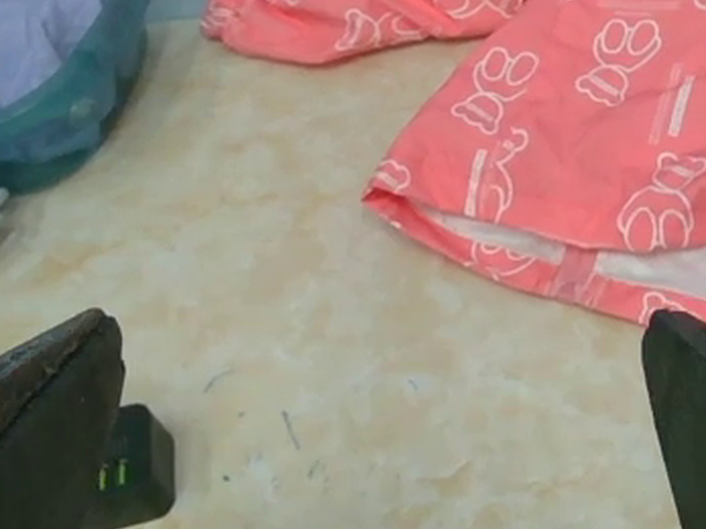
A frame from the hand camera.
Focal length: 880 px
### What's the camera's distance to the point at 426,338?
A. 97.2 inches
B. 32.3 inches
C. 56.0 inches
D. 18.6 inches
D. 18.6 inches

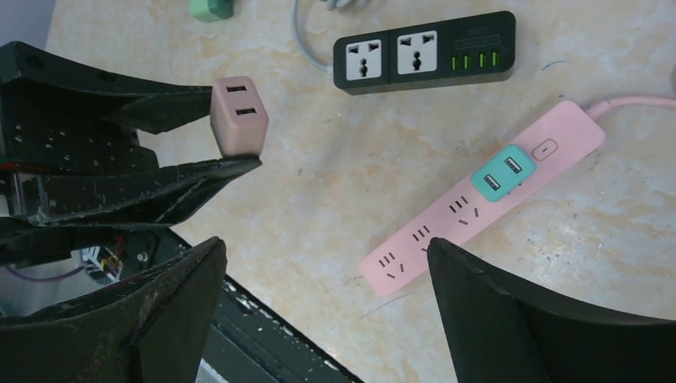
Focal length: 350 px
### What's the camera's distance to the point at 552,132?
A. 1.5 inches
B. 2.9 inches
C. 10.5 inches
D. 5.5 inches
C. 10.5 inches

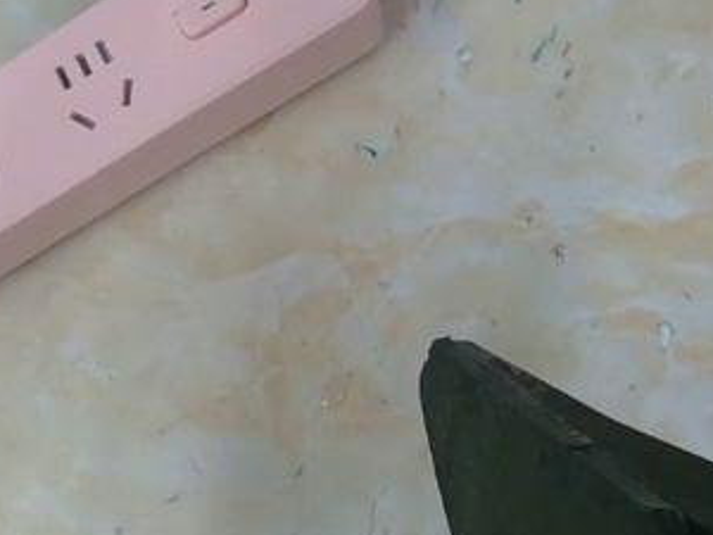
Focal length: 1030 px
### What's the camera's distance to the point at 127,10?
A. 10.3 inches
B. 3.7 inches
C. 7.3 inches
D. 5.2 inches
A. 10.3 inches

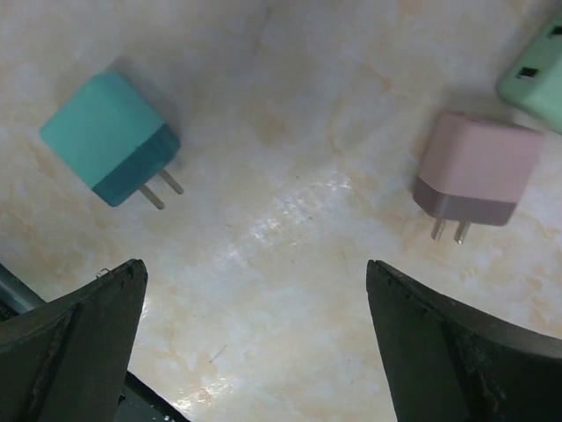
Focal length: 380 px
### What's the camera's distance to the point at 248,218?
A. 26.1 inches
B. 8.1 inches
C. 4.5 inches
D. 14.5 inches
B. 8.1 inches

